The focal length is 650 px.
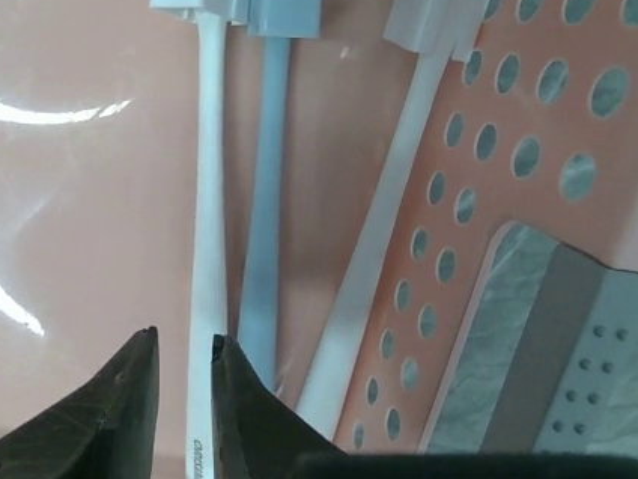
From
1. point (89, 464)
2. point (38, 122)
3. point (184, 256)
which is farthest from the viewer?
point (184, 256)

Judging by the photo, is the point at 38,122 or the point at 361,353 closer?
the point at 38,122

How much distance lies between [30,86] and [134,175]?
0.115 ft

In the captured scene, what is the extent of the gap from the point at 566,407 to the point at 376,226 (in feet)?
0.23

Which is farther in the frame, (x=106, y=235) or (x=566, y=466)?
(x=106, y=235)

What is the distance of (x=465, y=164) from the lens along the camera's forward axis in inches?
6.19

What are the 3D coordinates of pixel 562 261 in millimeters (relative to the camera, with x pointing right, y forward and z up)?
(42, 124, -4)

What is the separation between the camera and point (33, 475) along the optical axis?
0.07 meters

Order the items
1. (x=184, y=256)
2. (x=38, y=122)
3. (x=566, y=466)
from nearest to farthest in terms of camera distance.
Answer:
(x=566, y=466) → (x=38, y=122) → (x=184, y=256)

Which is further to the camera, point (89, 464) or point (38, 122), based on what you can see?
point (38, 122)

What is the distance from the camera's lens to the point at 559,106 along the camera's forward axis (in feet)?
0.43

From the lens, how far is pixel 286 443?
8.3 centimetres

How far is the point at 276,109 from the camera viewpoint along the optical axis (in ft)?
0.56

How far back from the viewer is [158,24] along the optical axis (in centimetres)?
16.2

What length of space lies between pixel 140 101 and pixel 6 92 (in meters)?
0.03

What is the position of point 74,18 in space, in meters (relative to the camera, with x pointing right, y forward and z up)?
(-0.061, 0.156, 0.055)

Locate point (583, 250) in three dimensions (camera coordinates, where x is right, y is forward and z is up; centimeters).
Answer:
(4.4, 12.0, -0.2)

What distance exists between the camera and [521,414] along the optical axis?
0.413 feet

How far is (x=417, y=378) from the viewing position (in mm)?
160

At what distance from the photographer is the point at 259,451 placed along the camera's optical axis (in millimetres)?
80

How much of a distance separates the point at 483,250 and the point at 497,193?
12 millimetres

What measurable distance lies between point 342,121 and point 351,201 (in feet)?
0.07
